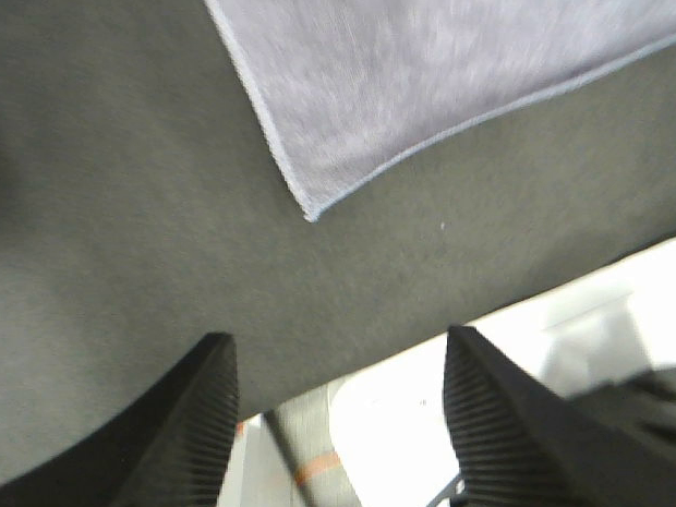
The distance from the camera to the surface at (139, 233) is 11.7 inches.
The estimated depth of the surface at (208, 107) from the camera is 10.8 inches.
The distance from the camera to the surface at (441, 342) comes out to 13.0 inches.
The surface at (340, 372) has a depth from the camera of 13.1 inches.
